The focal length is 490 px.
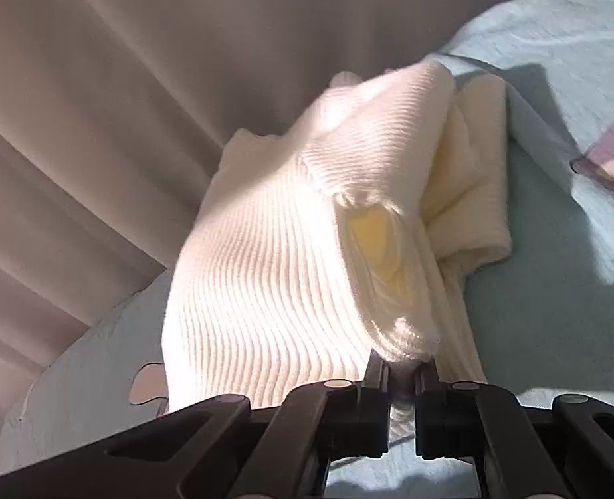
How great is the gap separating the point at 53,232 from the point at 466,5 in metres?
0.52

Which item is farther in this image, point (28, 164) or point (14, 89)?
point (28, 164)

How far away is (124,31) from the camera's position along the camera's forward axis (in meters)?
0.41

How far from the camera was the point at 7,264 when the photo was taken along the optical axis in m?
0.56

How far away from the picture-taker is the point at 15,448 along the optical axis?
671 millimetres

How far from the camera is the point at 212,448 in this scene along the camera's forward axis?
0.07 meters

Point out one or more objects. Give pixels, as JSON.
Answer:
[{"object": "white garment", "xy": [287, 275]}]

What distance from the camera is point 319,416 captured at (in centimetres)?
8.6

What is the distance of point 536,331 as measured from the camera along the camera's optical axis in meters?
0.18

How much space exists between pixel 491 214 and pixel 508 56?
5.72 inches

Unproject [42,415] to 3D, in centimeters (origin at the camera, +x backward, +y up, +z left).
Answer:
(-62.6, -23.3, 39.2)

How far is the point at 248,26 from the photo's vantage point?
0.43 m

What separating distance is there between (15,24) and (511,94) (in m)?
0.44

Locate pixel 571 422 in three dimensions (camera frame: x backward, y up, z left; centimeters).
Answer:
(-7.3, -3.0, -4.4)

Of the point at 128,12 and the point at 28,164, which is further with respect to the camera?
the point at 28,164

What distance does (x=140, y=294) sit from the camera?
0.58 meters

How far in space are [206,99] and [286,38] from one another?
98mm

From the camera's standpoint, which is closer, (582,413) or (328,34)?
(582,413)
